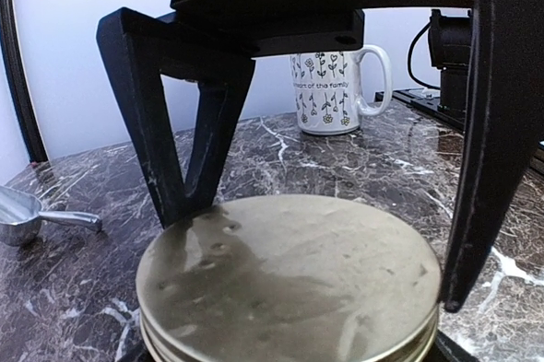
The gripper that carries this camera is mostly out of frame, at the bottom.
The forward distance from the fingertips along the gripper's pointing direction to the metal scoop is 6 in.
The picture puts the round tan metal lid at a depth of 3 in.
With the gripper as reference, the metal scoop sits to the left.
